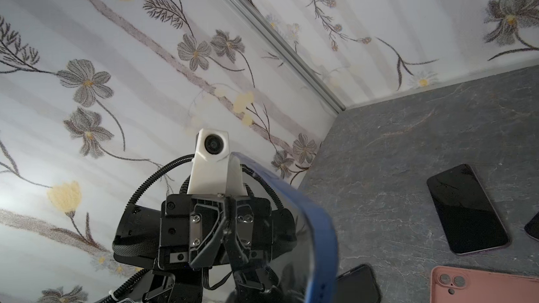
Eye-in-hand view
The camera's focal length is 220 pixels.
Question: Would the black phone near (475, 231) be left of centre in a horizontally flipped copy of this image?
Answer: yes

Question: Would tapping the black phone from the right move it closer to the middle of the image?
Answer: yes

